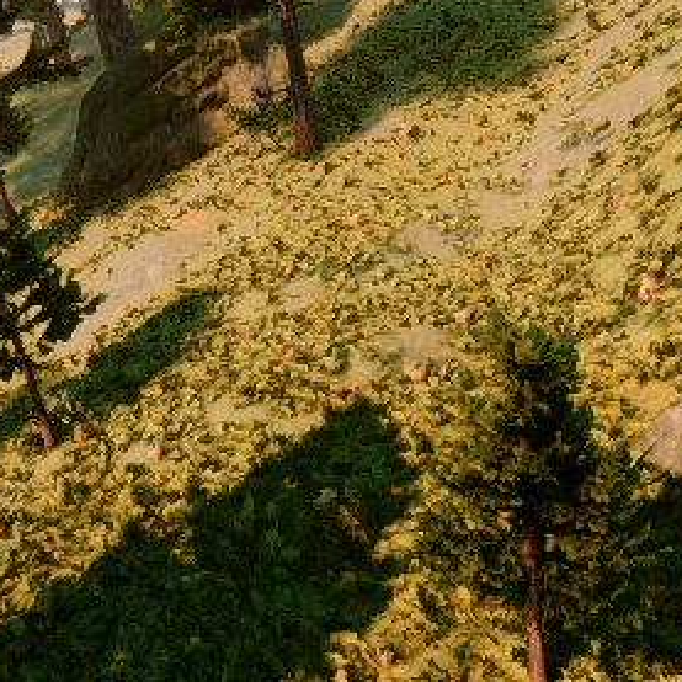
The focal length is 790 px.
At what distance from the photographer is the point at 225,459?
12.5 metres

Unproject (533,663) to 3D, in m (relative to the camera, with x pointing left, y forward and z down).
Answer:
(-1.61, 7.66, 2.89)

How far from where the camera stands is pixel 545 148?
1993 cm

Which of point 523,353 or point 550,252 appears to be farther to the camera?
point 550,252

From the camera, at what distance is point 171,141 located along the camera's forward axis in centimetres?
3013

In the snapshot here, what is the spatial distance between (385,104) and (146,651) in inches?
794

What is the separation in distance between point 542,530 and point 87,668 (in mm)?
5495

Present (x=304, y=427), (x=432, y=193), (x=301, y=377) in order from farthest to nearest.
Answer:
(x=432, y=193)
(x=301, y=377)
(x=304, y=427)

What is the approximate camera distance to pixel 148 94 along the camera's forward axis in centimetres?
2920

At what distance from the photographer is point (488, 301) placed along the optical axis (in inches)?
627

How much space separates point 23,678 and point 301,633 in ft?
12.4

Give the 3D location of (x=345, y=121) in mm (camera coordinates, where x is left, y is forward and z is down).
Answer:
(52, 25510, -6941)

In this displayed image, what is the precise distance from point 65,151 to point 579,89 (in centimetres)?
2761

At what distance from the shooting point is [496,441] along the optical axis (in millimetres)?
7070

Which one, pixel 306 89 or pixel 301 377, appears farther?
pixel 306 89

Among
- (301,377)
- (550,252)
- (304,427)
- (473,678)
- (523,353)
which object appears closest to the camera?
(523,353)

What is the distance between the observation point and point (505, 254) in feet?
57.4

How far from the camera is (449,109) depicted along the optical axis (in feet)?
78.8

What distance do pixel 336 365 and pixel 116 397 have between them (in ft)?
17.7

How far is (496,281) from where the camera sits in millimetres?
16633

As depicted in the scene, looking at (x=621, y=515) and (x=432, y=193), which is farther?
(x=432, y=193)

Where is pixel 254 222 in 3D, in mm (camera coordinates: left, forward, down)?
(2464, 21393, -3213)

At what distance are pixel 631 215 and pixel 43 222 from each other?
80.8ft
